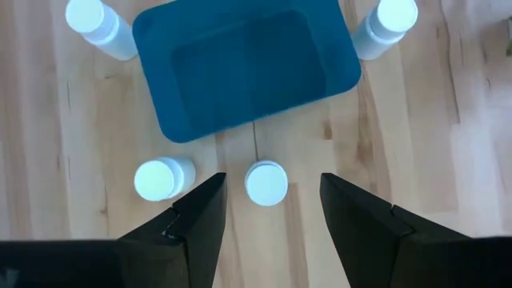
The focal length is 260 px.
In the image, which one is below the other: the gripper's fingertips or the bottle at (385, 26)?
The gripper's fingertips.

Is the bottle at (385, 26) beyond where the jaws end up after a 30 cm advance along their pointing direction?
No.

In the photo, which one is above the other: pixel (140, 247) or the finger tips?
The finger tips.

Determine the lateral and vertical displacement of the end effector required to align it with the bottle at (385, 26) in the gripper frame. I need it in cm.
Right by 10.4 cm; up by 7.1 cm.

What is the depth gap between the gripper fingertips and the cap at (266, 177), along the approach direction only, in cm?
10.3 cm.

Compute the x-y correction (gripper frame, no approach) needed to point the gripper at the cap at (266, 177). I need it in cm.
Left by 0.1 cm; down by 5.0 cm.

